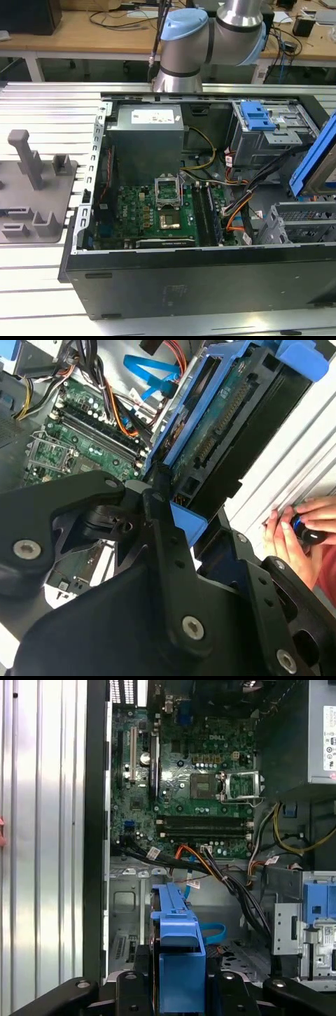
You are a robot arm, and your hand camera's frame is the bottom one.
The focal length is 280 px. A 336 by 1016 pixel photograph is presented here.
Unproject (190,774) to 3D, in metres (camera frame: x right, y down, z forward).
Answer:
(0.037, -0.122, 0.464)

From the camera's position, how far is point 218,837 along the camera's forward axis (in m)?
0.459

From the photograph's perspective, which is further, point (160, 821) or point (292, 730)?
point (160, 821)

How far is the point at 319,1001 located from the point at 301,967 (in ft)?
0.883

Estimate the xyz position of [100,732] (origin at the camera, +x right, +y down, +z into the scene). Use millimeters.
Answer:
(-73, -124, 296)

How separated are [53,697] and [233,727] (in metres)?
0.309

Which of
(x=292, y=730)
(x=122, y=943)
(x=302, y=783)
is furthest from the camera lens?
(x=122, y=943)

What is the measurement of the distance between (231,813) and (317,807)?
5.72 inches

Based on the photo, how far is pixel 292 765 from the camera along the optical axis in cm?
37.0

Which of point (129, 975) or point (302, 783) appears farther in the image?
point (302, 783)

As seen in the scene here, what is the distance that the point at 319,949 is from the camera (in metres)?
0.333

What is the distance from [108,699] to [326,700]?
10.17 inches

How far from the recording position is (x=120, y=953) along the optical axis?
378 mm

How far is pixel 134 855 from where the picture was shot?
397 mm

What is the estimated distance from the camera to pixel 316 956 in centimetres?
33.3

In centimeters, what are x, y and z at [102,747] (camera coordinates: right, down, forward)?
(-7.0, -10.8, 29.7)

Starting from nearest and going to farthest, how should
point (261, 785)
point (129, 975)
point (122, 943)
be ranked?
1. point (129, 975)
2. point (122, 943)
3. point (261, 785)

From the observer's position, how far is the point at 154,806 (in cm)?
45.8

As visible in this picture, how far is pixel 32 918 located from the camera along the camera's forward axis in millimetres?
453

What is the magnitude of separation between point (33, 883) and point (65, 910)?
0.231 ft

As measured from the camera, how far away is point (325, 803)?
1.474ft

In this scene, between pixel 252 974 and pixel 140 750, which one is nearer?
pixel 252 974

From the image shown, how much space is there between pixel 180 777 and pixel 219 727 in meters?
0.109
